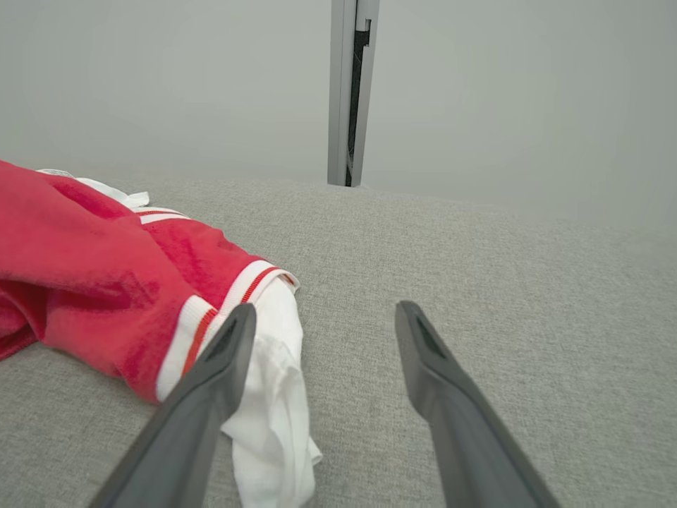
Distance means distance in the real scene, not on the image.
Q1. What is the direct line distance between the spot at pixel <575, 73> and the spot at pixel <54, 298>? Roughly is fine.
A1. About 667 millimeters.

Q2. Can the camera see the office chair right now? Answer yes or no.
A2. No.

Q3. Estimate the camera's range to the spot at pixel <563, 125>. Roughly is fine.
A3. About 564 millimeters.

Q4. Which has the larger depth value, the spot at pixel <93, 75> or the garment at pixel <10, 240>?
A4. The spot at pixel <93, 75>.

